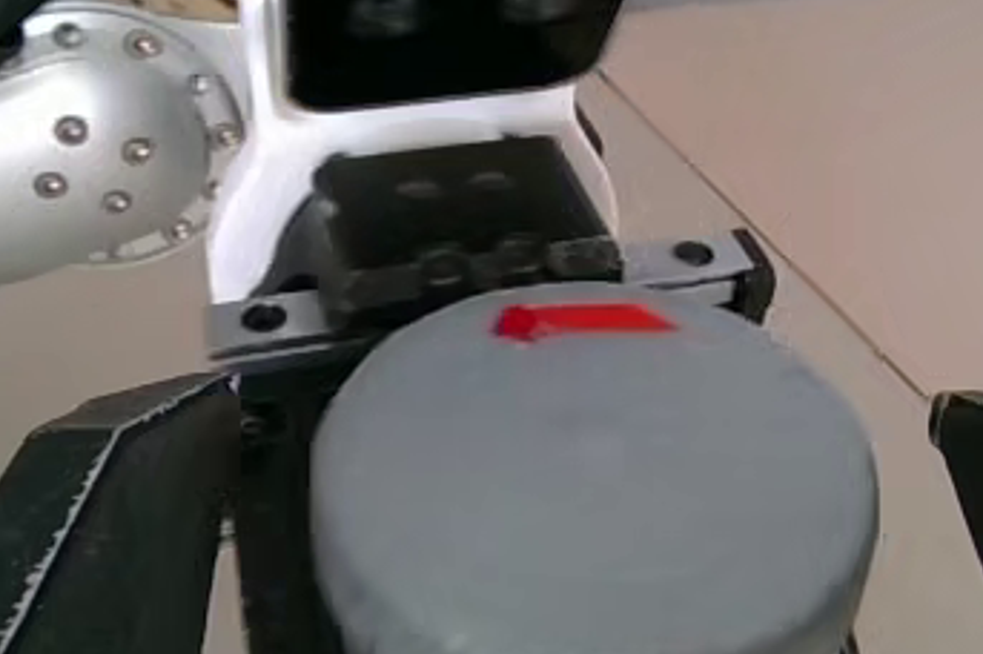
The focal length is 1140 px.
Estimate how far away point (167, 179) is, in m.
0.22
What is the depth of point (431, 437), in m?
0.09
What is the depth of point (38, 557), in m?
0.07
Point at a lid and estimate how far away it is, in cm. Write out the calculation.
Position in the image: (591, 477)
Edges: (313, 517), (872, 517)
Size in the image = 872 - 313 = 559 px
True size ≈ 4.3 cm
Depth = focal length * true size / size in the image = 1140 * 4.3 / 559 = 8.8 cm
